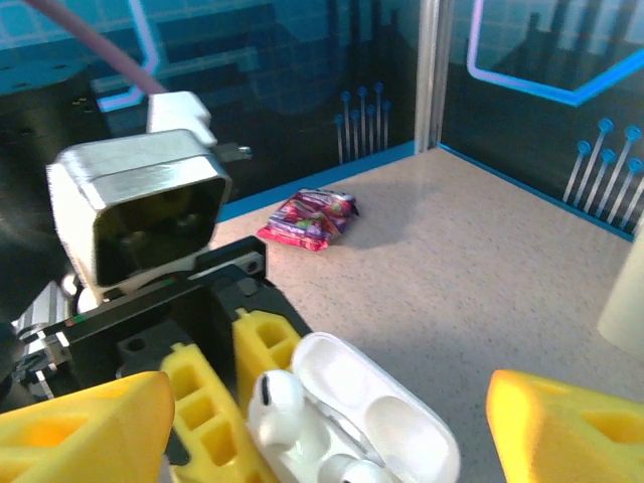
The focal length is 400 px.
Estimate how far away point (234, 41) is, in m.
0.594
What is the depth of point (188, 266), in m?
0.171
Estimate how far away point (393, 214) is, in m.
0.638
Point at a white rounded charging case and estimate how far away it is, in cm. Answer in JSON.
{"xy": [417, 447], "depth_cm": 11.0}
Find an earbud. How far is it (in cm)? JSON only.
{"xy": [343, 468], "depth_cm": 10.8}
